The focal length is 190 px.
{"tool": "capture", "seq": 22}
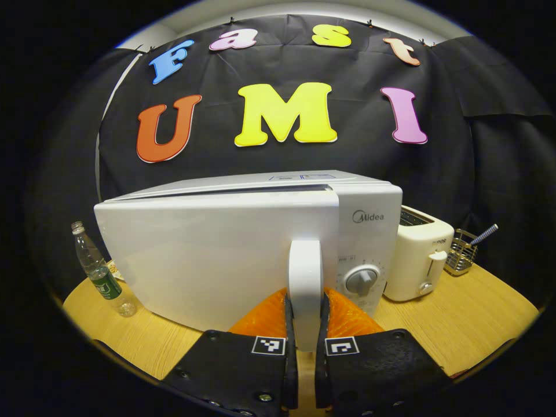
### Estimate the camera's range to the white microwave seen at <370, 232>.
15.0 cm

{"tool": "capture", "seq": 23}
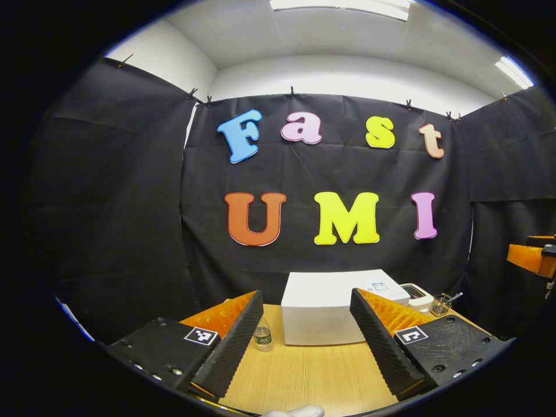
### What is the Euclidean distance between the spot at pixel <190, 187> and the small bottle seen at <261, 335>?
83.8 cm

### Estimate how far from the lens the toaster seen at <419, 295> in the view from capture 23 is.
47.0 cm

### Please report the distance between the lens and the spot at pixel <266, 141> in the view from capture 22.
58.2 cm

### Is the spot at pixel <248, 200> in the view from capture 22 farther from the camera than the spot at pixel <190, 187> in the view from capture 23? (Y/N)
N

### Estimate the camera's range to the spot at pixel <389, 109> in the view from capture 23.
85.5 cm

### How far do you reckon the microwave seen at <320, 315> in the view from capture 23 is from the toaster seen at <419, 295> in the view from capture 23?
41.6 cm

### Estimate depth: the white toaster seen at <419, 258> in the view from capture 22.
19.7 cm

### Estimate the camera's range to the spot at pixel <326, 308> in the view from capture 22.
9.7 cm

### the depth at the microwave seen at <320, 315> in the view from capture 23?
42.3 cm

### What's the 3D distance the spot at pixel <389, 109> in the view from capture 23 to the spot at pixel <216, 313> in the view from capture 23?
131.4 cm

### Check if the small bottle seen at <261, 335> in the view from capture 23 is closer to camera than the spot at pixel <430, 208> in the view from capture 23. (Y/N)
Y

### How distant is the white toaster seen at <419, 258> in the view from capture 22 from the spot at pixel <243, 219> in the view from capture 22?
24.3 cm

